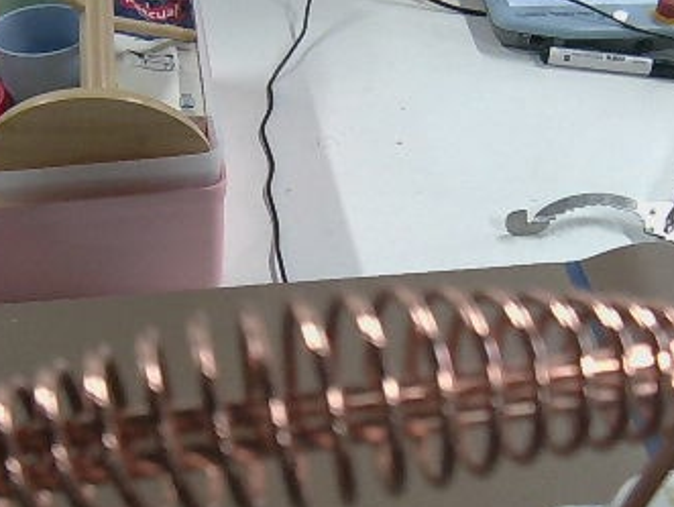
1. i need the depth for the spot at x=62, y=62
27.4 inches.
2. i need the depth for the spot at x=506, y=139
33.9 inches.
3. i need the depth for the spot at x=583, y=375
4.0 inches.
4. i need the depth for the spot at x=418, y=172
32.4 inches.
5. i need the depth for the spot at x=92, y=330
20.9 inches.
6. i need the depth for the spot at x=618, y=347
4.1 inches.
